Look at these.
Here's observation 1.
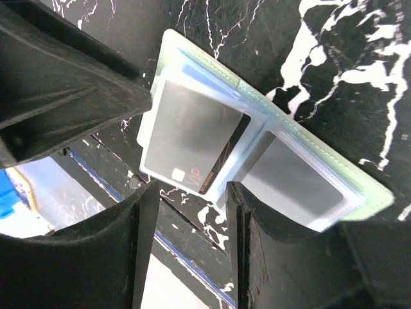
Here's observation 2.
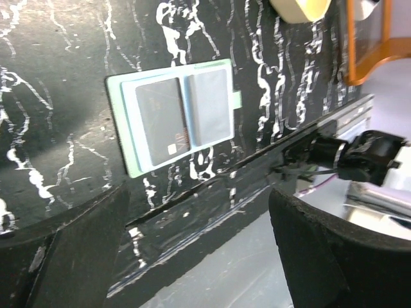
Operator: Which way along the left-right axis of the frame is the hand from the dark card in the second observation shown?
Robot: Right
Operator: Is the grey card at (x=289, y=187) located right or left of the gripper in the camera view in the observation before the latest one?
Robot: Right
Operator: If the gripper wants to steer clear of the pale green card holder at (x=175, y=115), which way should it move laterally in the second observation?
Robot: Right
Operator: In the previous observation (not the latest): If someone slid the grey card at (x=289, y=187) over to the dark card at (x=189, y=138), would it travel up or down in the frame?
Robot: Up
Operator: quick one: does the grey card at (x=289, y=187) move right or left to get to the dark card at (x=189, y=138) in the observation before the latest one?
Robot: Left
